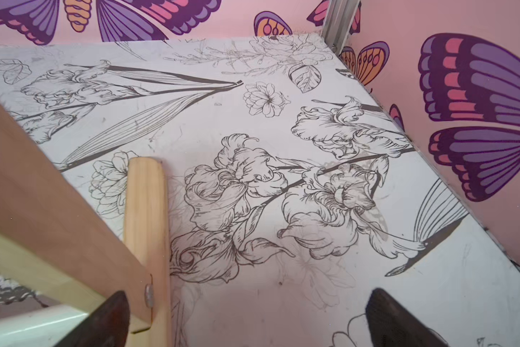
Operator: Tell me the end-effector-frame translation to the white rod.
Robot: 12.9 cm left, then 3.9 cm down, then 1.3 cm forward.
